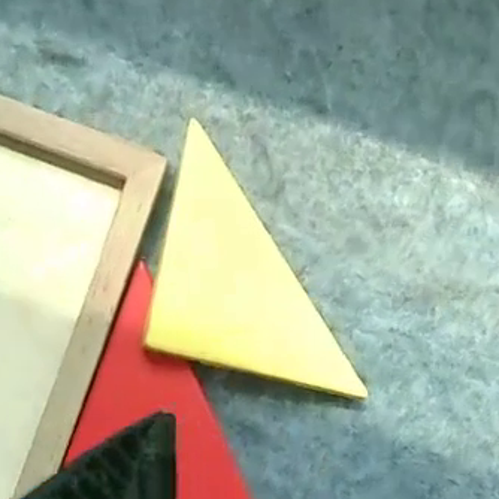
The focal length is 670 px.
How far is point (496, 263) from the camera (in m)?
0.212
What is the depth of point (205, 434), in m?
0.194
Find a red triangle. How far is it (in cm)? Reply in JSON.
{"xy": [208, 471], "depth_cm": 19.4}
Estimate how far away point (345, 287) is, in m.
0.208
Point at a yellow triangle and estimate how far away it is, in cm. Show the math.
Location: (230, 284)
Endpoints: (145, 341), (282, 256)
Size in pixels = √((282 − 145)² + (341 − 256)²) = 161 px
Real size ≈ 4.7 cm
Depth = focal length × real size / size in pixels = 670 × 4.7 / 161 = 19.6 cm
